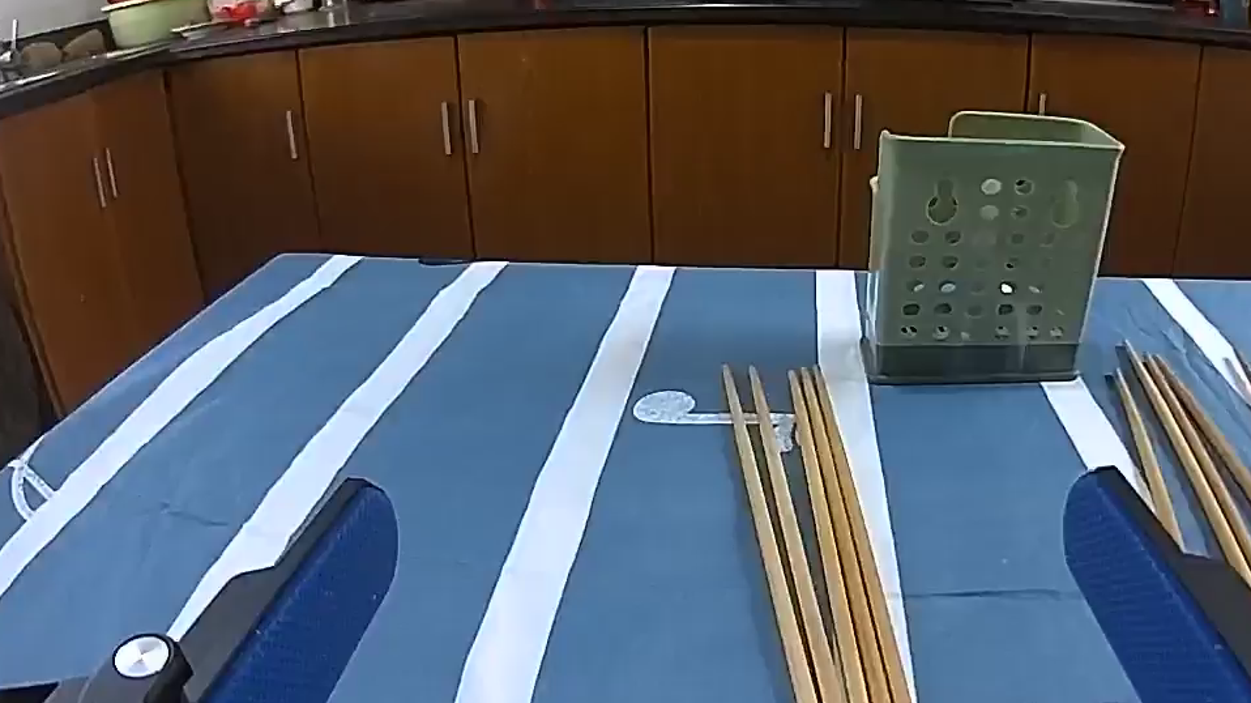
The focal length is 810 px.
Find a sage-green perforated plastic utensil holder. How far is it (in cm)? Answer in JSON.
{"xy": [991, 217], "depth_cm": 40.7}
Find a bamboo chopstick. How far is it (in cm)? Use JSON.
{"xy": [751, 482], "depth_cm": 35.4}
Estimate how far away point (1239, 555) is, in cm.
28.0
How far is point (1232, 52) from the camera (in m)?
1.478
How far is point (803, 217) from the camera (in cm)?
161.5
